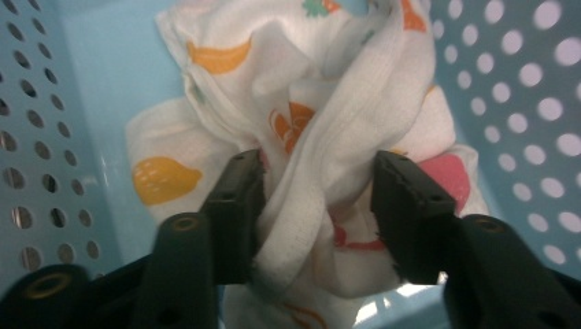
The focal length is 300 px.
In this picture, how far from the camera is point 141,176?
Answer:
14cm.
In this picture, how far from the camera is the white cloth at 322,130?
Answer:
9cm.
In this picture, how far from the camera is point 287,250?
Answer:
8cm.
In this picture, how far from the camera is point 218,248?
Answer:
8cm.
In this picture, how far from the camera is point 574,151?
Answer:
11cm.
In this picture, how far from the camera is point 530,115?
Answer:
12cm.
